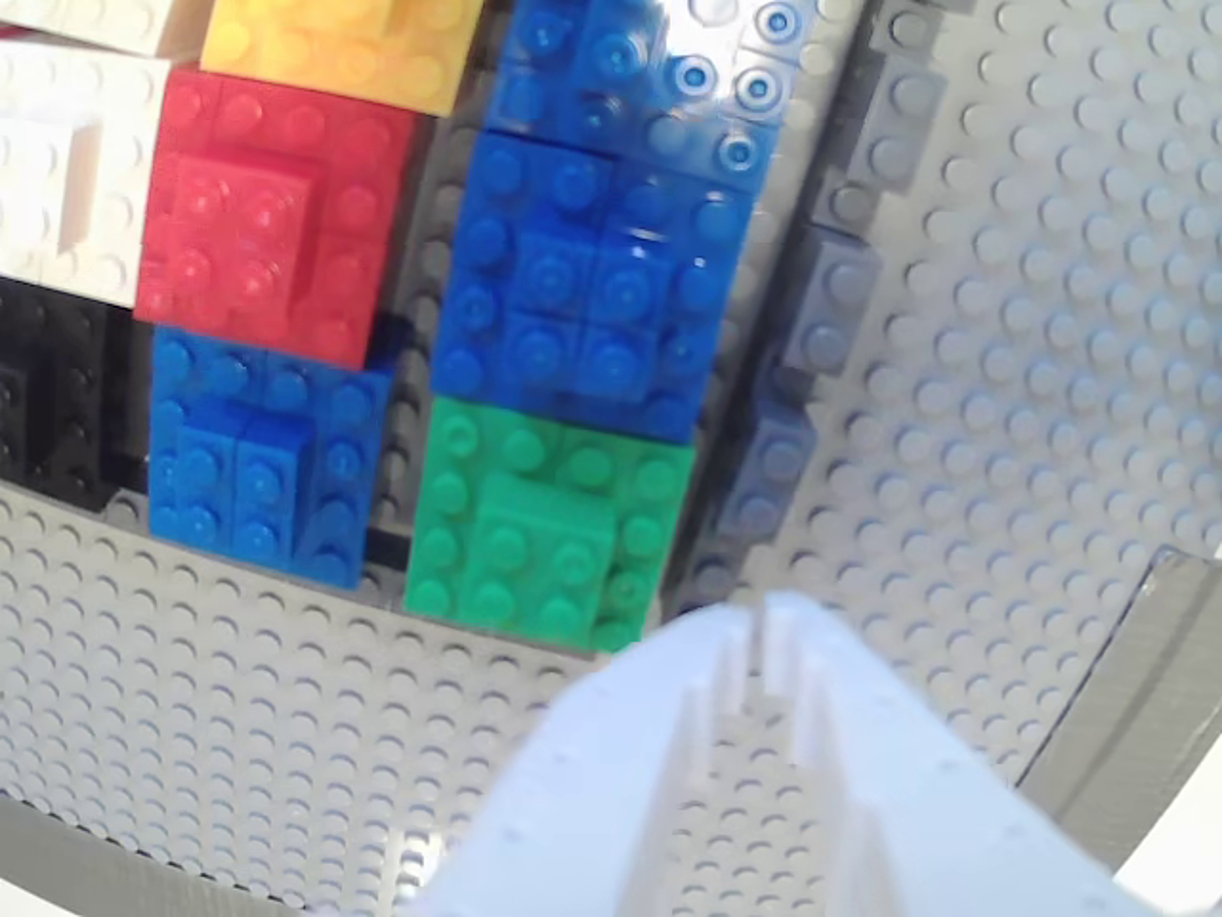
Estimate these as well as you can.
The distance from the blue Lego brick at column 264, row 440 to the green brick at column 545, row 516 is 3.5 centimetres.
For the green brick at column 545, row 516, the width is 3.2 centimetres.
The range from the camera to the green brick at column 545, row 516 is 12.0 centimetres.
